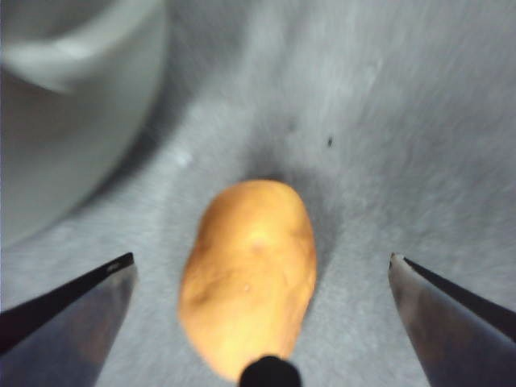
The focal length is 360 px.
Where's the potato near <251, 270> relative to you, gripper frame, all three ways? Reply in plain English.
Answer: Approximately 5 mm left, 8 mm down and 7 mm forward.
